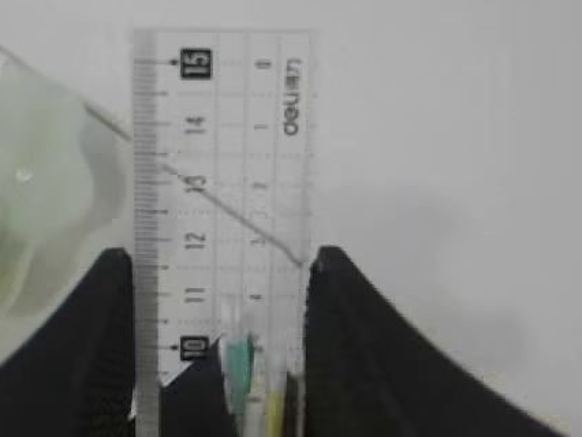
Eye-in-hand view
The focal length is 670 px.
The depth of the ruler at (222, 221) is 115 mm.
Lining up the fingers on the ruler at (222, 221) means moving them 1 mm to the right and 11 mm up.
